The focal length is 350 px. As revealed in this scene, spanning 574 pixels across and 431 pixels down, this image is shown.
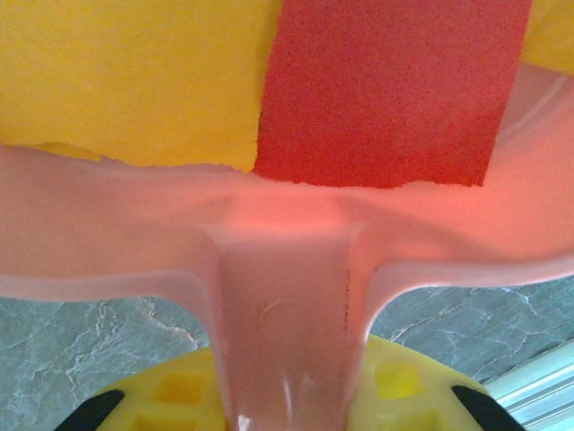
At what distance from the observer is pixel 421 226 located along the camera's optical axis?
66mm

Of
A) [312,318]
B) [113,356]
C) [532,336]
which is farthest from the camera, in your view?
[532,336]

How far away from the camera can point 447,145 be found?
0.220 feet

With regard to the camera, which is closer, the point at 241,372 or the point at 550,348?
the point at 241,372

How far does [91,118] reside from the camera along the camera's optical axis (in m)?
0.068

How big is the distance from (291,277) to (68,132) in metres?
0.052

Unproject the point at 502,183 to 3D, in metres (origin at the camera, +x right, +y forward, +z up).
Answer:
(0.044, 0.069, 0.006)

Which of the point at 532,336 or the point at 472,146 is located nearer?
the point at 472,146

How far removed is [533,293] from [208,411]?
12.5 centimetres

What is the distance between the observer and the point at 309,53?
0.062 meters

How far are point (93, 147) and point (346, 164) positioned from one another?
50mm

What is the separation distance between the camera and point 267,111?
6.6 cm

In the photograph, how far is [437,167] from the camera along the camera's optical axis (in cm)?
6.9

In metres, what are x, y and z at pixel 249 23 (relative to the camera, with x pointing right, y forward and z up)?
(-0.006, 0.062, 0.034)

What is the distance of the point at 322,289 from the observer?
0.208 ft

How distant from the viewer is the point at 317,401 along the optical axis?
0.070 metres

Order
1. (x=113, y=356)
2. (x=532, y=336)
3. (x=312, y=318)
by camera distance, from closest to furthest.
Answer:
1. (x=312, y=318)
2. (x=113, y=356)
3. (x=532, y=336)

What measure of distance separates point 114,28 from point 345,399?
0.264ft

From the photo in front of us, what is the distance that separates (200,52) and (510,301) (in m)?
0.135

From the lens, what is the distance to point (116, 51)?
0.063 metres

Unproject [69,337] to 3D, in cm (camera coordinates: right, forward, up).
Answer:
(-6.8, 11.2, -3.9)
